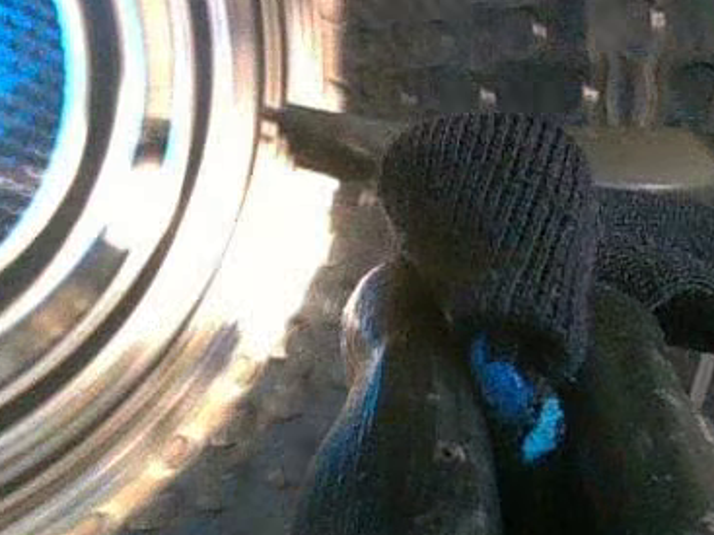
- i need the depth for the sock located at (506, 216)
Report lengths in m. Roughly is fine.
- 0.07 m
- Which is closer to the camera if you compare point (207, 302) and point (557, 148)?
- point (557, 148)
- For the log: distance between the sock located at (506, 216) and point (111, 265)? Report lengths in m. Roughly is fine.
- 0.49 m
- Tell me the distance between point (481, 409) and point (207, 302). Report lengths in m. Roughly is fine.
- 0.47 m
